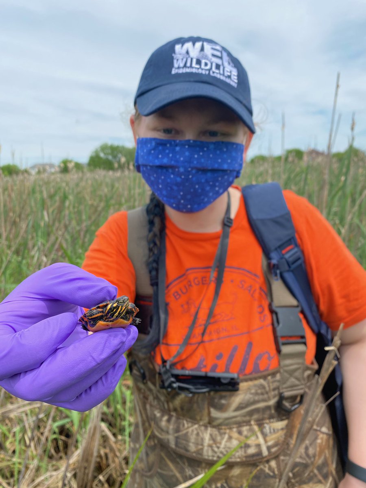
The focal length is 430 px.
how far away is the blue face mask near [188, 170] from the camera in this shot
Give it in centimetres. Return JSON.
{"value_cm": 63.8}
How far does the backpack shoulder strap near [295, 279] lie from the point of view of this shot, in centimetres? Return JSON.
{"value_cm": 62.8}
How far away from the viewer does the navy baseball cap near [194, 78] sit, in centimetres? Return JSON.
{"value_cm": 61.3}
